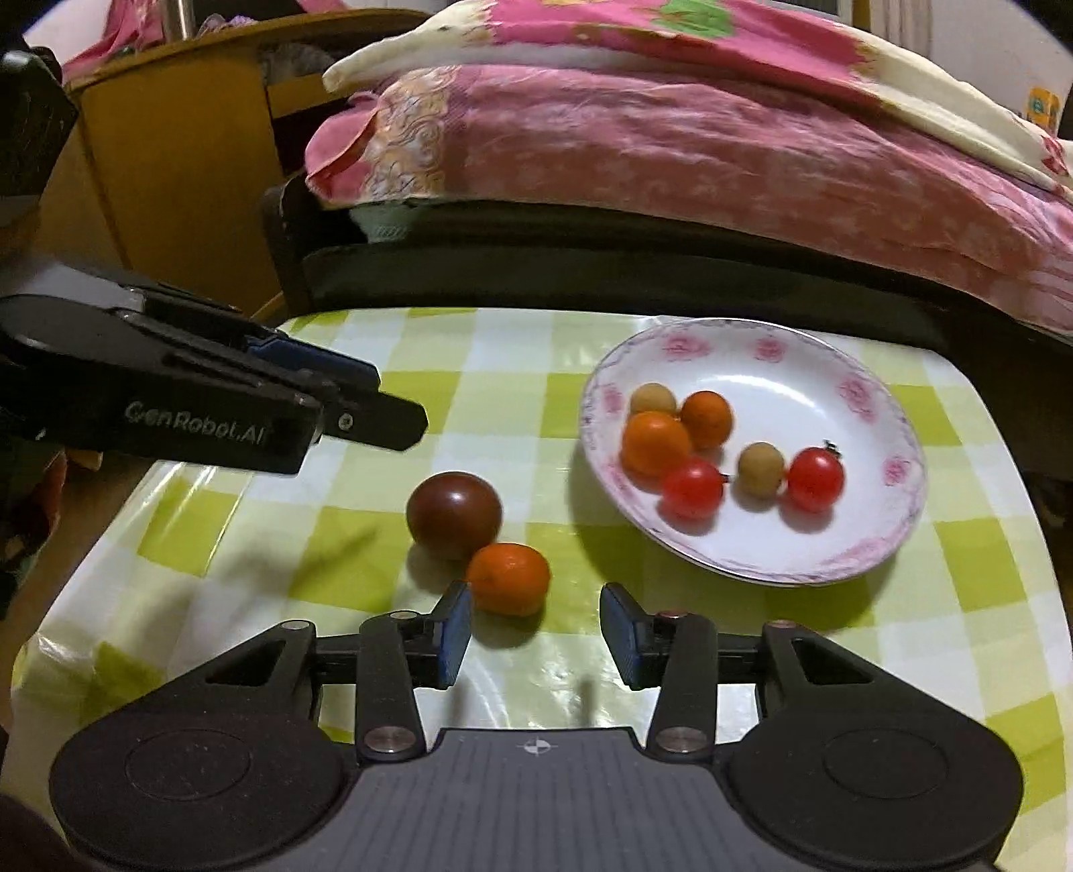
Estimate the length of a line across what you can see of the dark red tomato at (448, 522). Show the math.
True span ≈ 3.9 cm
Opposite edges: (428, 551), (480, 478)
Apparent span = sqrt((480 - 428)^2 + (551 - 478)^2) = 90 px
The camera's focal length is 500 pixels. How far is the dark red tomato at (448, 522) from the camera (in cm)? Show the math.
Depth = focal length * true span / apparent span = 500 * 3.9 / 90 = 21.7 cm
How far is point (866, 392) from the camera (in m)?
0.238
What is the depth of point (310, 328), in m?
0.358
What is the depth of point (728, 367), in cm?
28.1
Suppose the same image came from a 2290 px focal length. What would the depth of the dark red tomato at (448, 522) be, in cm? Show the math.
Depth = focal length * true span / apparent span = 2290 * 3.9 / 90 = 99.2 cm
